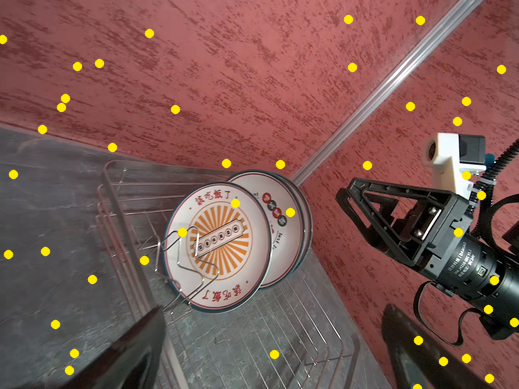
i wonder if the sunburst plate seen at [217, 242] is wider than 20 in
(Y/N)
N
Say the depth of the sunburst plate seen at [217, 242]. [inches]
About 13.4 in
